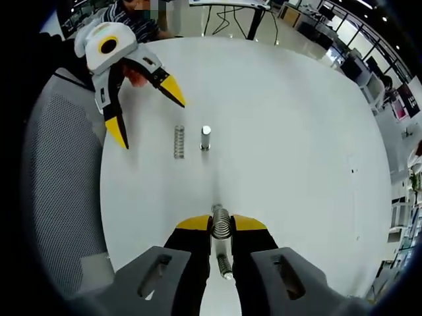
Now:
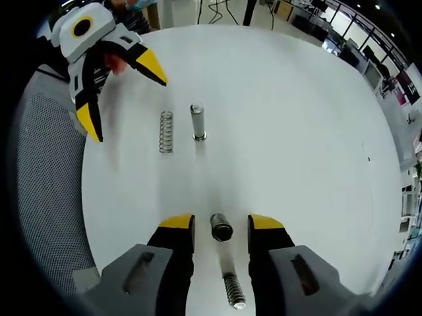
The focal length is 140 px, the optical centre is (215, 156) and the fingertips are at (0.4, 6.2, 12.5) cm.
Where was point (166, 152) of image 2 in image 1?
[178, 158]
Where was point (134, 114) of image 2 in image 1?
[152, 124]
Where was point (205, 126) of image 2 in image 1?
[210, 140]
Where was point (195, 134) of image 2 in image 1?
[202, 145]
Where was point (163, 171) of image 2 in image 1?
[176, 173]
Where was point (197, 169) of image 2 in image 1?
[202, 173]
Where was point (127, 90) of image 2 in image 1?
[144, 101]
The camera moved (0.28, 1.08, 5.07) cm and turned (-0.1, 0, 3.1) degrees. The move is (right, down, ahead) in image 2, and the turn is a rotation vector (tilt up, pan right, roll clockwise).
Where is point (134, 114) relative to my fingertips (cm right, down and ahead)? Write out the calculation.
In image 1: (152, 124)
Lens distortion: too large to triangulate
Depth: about 17.6 cm
Right of the camera: about -12.0 cm
Down from the camera: about -6.2 cm
From the fingertips = (right, down, depth) - fingertips = (-12.0, -6.2, 17.6) - (0.4, 6.2, 12.5) = (-12.4, -12.4, 5.1) cm
Between the fingers? no
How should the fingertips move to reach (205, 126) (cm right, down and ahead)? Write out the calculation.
In image 1: (210, 140)
Lens distortion: small
With the camera's turn undone = (210, 140) rotated by (0.1, 0, -3.1) degrees = (209, 140)
Disparity in y = 140 - 126 = 14 px
Pixels from centre = 140 - 156 = -16 px
Depth = (focal length * move down - pixels from centre * move ahead) / disparity = (140 * 1.08 - (-16) * 5.07) / 14 = (151.2 - (-81.12)) / 14 = 232.32 / 14 = 16.6 cm
Right of the camera = (x - centre x) * depth / focal length = (205 - 215) * 16.6 / 140 = -1.2 cm
Down from the camera = (y - centre y) * depth / focal length = (126 - 156) * 16.6 / 140 = -3.6 cm
From the fingertips = (right, down, depth) - fingertips = (-1.2, -3.6, 16.6) - (0.4, 6.2, 12.5) = (-1.6, -9.8, 4.1) cm
Between the fingers? no
